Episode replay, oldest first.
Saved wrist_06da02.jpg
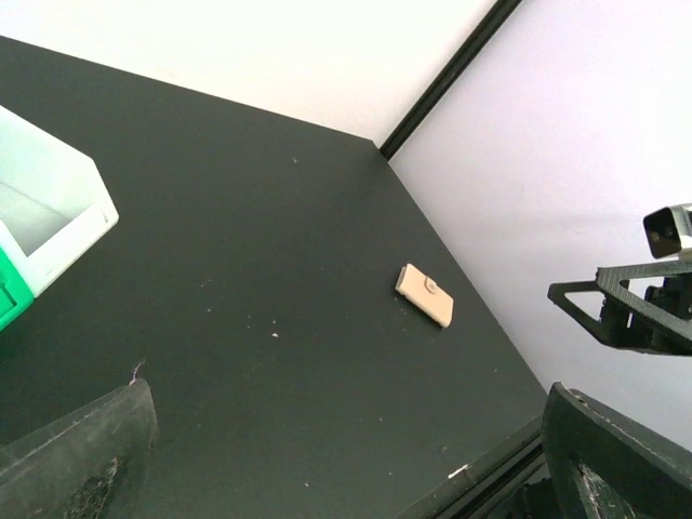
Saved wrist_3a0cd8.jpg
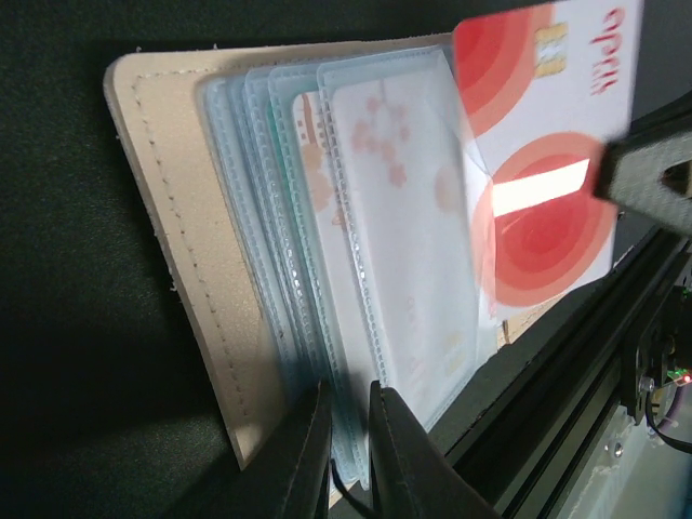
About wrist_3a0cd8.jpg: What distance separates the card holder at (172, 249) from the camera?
7.0cm.
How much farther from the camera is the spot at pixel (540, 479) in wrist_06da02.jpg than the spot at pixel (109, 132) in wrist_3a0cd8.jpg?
52.2cm.
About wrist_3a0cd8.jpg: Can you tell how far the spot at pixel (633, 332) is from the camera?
28.3cm.
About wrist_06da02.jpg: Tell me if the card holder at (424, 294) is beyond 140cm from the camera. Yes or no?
No.
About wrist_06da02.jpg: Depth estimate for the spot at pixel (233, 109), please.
74.7cm.
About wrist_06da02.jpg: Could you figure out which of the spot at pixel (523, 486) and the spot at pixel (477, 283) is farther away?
The spot at pixel (477, 283).
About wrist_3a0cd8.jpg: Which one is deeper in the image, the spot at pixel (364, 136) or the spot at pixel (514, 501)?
The spot at pixel (514, 501).
